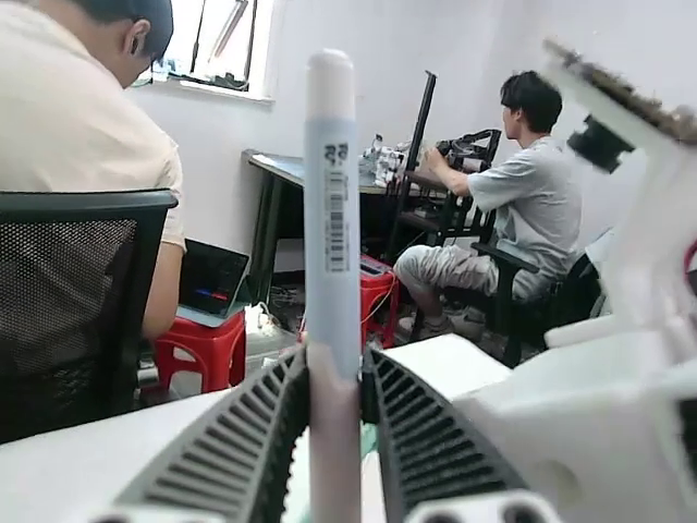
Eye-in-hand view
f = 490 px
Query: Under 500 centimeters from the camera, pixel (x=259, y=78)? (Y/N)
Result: Y
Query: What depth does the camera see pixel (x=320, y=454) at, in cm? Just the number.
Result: 12.4
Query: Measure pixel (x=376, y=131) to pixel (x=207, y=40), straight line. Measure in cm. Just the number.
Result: 110.3
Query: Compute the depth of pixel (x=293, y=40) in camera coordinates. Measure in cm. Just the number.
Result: 251.2
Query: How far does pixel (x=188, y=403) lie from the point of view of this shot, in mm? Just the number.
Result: 473
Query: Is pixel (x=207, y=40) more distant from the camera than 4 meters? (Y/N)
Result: N
